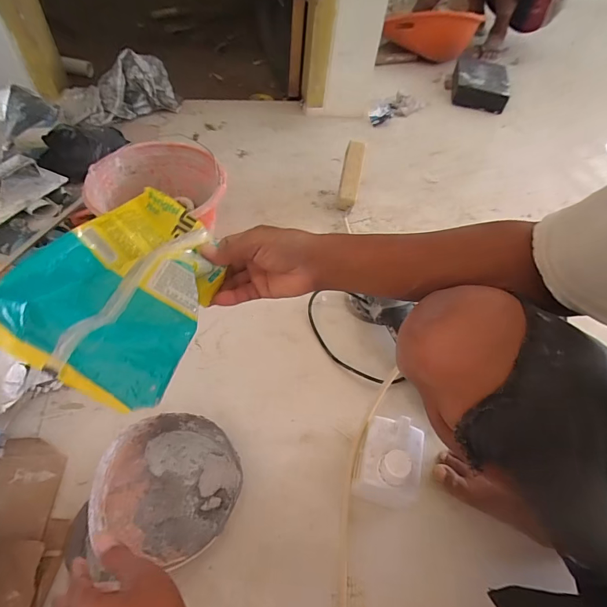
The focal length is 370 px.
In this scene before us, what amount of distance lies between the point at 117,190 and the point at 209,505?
0.62 metres

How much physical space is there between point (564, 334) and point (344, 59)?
4.041 feet

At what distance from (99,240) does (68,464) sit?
377 mm

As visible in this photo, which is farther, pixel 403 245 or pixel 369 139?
pixel 369 139

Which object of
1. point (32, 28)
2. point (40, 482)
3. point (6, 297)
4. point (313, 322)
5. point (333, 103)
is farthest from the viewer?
point (333, 103)

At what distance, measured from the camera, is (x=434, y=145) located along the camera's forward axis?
1212 millimetres

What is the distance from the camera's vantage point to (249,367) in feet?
2.18

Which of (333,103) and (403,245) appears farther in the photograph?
(333,103)

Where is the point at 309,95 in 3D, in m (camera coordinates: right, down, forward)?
(0.019, -0.702, 1.243)

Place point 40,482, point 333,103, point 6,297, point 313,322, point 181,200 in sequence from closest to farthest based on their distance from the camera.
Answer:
point 6,297 → point 40,482 → point 313,322 → point 181,200 → point 333,103

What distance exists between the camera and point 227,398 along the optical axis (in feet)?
2.03

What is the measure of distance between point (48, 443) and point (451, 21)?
2006mm

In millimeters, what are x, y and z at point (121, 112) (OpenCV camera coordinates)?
(-559, -587, 1131)

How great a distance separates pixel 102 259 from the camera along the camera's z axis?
345 millimetres

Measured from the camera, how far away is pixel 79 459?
1.753 feet

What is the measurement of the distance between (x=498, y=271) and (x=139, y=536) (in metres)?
0.53

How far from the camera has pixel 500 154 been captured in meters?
1.21

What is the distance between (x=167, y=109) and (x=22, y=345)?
1157mm

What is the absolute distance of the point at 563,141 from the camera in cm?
131.6

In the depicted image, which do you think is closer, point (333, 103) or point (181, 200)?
point (181, 200)

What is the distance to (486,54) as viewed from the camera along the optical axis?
1.77 metres

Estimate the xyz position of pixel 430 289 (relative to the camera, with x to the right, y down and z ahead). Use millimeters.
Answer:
(126, -14, 365)

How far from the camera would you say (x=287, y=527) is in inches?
20.35
